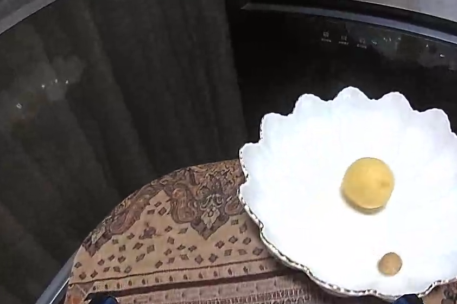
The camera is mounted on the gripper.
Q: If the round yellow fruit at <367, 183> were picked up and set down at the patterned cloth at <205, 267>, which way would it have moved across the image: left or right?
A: left
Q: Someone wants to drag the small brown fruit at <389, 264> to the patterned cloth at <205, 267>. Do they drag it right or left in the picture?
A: left
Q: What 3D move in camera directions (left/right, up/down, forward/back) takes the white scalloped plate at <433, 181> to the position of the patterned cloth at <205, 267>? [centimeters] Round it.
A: 27 cm left, 10 cm down, 1 cm back
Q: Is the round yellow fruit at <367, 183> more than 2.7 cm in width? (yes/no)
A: yes
